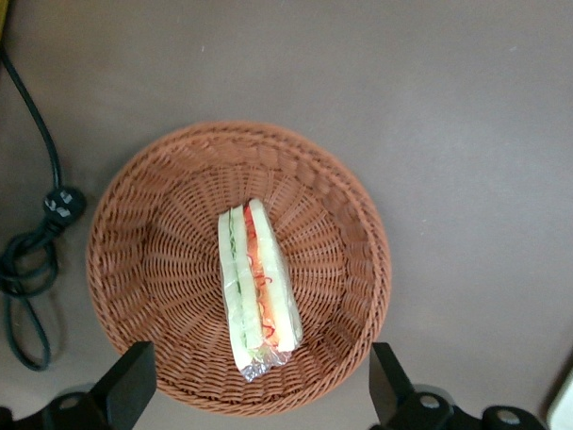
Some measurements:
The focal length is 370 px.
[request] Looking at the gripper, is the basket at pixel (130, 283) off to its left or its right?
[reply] left
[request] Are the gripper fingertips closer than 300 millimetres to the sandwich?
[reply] Yes.
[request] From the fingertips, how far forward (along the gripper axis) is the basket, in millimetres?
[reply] 218
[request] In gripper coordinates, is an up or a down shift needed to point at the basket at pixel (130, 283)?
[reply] down
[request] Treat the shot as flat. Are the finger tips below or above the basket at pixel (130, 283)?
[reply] Below.
